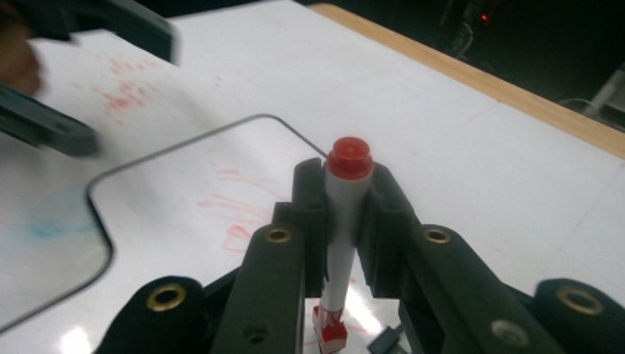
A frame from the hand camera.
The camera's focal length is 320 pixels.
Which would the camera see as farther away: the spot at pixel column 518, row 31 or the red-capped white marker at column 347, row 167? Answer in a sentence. The farther one is the spot at pixel column 518, row 31.
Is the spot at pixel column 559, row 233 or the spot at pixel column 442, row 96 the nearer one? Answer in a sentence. That's the spot at pixel column 559, row 233.
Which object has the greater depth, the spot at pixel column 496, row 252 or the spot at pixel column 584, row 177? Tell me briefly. The spot at pixel column 584, row 177, by depth.
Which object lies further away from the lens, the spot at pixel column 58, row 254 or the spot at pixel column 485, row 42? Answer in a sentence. The spot at pixel column 485, row 42 is the more distant one.
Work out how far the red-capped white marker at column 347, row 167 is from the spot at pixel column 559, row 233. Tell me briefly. Approximately 22.1 centimetres.
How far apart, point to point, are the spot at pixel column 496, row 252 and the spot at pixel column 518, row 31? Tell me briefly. 173.2 centimetres or so.
